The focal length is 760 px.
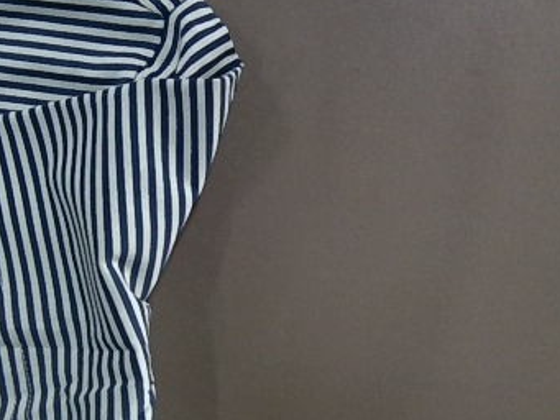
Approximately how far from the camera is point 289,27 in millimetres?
320

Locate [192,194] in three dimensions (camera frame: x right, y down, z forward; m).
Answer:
(-0.035, -0.006, 0.307)

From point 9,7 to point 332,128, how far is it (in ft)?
0.485

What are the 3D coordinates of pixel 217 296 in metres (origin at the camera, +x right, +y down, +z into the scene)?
(-0.026, 0.036, 0.316)

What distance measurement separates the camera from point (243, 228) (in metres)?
0.317

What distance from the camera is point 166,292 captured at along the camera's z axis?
31.8cm

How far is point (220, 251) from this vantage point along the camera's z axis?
0.317m

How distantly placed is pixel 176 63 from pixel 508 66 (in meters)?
0.135

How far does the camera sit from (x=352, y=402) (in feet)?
1.017

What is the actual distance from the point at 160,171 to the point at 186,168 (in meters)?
0.011

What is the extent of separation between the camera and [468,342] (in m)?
0.309

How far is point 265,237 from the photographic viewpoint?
0.316 m

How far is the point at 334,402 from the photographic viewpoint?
0.310 meters

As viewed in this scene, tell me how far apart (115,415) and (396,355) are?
0.115 metres

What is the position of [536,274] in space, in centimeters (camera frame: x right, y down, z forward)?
(10.2, 2.6, 30.9)

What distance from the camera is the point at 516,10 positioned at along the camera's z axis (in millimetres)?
315

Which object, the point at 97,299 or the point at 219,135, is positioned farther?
the point at 219,135

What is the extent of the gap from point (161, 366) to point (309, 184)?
0.098 meters

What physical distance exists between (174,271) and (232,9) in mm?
114

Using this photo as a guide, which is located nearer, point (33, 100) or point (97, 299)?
point (97, 299)

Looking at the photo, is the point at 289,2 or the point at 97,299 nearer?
the point at 97,299
